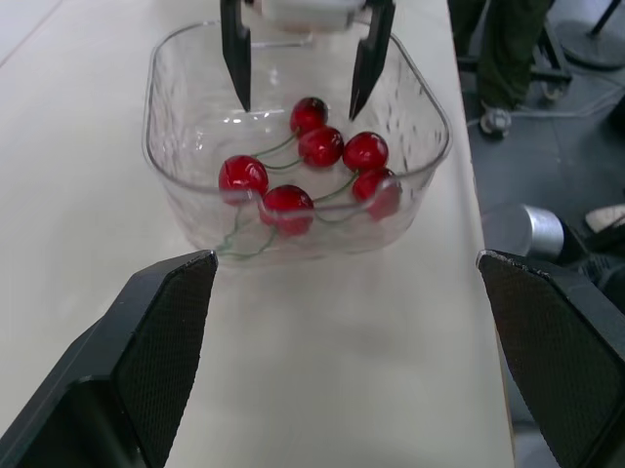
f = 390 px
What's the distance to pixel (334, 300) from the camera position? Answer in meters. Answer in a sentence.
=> The distance between the lens and pixel (334, 300) is 0.218 meters.
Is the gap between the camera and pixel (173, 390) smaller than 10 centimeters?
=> Yes
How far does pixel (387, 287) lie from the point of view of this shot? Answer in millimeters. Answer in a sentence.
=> From where the picture was taken, pixel (387, 287) is about 226 millimeters away.
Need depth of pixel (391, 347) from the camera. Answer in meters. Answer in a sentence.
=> The range from the camera to pixel (391, 347) is 0.206 meters.
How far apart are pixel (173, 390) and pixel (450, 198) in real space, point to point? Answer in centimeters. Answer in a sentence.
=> Going straight from pixel (173, 390) to pixel (450, 198) covers 23.9 centimeters.
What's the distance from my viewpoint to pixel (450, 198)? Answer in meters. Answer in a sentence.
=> The depth of pixel (450, 198) is 0.269 meters.
